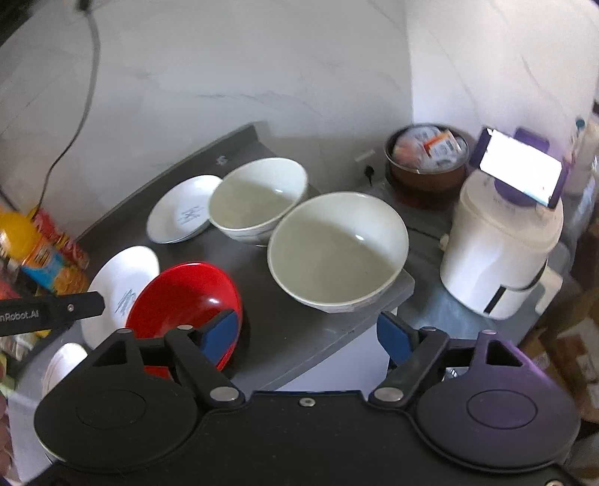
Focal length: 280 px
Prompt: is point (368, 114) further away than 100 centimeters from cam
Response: no

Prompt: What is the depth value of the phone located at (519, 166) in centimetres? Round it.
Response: 31

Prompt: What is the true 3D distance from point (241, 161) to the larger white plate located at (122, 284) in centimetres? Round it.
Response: 36

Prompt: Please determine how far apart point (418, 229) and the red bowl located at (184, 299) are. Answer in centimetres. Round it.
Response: 56

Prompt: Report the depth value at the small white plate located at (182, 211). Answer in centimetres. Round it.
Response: 52

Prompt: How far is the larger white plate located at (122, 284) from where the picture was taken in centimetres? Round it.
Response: 43

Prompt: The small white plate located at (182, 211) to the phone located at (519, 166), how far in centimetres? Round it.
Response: 61

